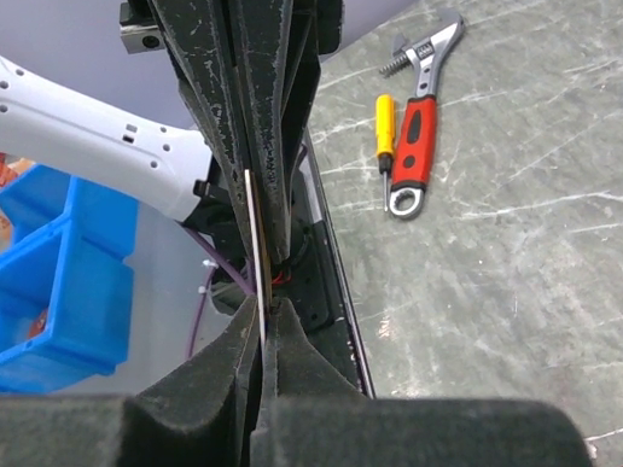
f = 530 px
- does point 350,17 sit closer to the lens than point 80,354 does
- No.
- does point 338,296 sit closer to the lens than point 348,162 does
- Yes.
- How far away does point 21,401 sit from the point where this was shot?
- 1.3 in.
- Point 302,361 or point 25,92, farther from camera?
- Point 25,92.
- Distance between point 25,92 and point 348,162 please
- 12.5 in.
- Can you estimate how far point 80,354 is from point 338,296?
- 11.6 in.
